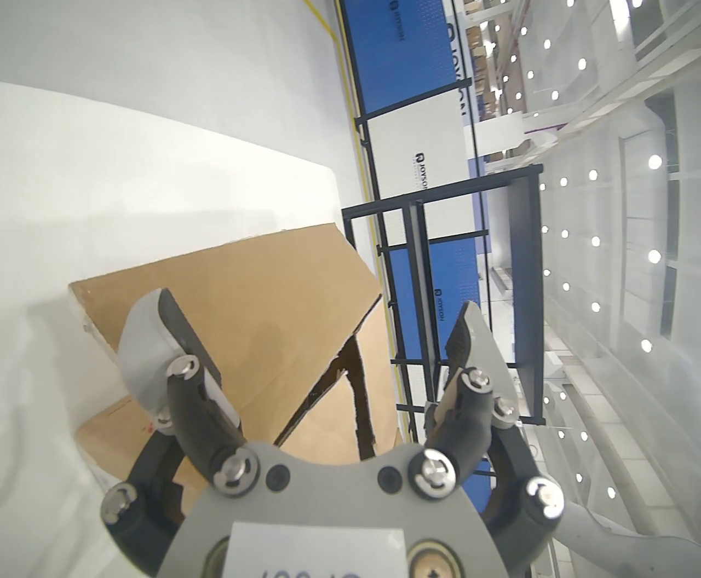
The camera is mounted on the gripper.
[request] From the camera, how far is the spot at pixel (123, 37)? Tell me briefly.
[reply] Its depth is about 30.4 inches.
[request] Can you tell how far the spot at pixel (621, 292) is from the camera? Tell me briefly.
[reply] About 147.1 inches from the camera.
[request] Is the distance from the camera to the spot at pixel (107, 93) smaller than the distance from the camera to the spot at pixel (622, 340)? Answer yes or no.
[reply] Yes.
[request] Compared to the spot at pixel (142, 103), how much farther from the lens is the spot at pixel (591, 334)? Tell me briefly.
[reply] Close to 144.5 inches.
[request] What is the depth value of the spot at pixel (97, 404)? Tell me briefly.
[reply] The camera is 7.7 inches from the spot at pixel (97, 404).
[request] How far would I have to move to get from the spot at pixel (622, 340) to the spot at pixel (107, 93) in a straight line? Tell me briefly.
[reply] 247.5 inches or so.
